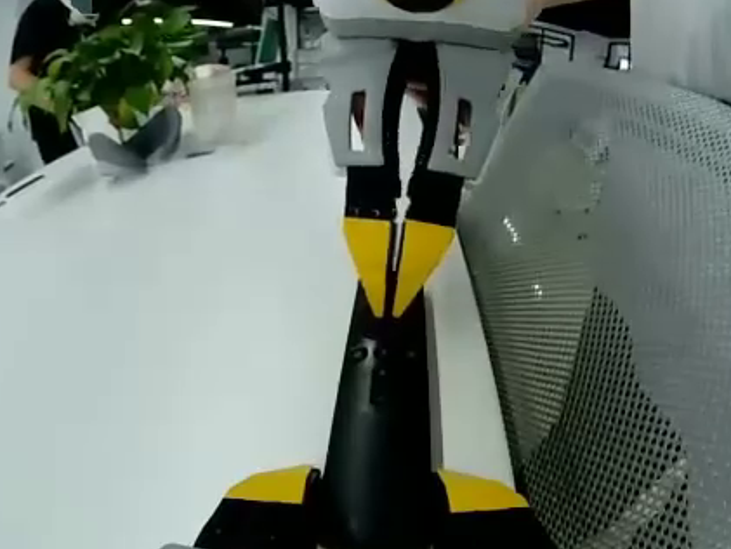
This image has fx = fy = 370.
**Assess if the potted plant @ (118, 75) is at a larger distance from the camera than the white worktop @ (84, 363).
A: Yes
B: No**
A

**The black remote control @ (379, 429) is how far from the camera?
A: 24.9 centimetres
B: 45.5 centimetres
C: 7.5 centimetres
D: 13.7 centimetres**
D

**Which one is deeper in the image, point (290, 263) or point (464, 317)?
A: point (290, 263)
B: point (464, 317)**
A

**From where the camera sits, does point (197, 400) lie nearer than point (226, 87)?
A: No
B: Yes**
B

